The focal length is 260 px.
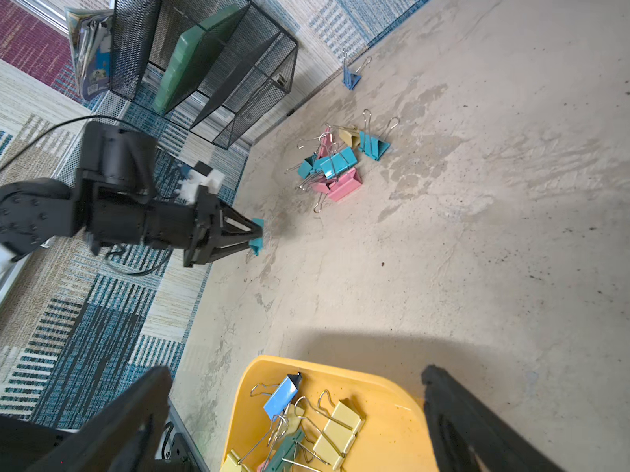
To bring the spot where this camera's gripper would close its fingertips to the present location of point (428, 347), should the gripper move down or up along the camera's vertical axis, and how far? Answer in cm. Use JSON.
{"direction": "down", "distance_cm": 4.1}

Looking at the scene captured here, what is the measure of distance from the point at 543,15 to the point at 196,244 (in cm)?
44.3

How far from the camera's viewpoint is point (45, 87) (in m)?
0.587

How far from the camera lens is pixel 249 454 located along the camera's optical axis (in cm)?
27.3

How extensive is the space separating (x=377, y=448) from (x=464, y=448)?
0.190m

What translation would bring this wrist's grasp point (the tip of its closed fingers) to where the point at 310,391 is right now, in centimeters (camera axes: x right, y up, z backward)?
(0.0, -11.9, -21.7)

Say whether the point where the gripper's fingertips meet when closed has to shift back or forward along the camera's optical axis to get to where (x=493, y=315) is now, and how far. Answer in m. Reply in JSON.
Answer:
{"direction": "forward", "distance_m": 0.118}

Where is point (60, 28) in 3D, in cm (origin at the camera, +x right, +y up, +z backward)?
(-63.7, 48.5, -61.0)

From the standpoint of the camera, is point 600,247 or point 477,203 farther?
point 477,203

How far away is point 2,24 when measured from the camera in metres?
0.547

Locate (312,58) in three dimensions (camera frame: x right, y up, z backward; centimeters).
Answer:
(-0.7, 36.7, -58.7)

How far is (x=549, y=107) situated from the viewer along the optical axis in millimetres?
239

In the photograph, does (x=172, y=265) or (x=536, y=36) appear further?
(x=172, y=265)

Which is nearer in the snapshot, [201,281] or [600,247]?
[600,247]

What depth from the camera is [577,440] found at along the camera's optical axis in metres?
0.163

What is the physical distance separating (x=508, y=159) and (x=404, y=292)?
0.472 feet

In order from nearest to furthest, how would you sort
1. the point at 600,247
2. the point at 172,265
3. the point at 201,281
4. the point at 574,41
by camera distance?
the point at 600,247, the point at 574,41, the point at 172,265, the point at 201,281

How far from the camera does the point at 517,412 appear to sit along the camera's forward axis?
0.185 m

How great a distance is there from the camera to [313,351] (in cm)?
33.9

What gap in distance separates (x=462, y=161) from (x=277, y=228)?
0.339 m

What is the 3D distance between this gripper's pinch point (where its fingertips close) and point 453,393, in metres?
0.050

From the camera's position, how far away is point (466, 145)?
11.13 inches

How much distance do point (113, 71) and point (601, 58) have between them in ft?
2.427

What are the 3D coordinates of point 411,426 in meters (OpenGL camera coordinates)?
(0.077, -0.145, -0.225)

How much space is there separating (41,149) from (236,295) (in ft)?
1.859

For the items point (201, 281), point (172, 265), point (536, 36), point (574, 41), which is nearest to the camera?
point (574, 41)

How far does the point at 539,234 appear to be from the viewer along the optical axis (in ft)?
0.693
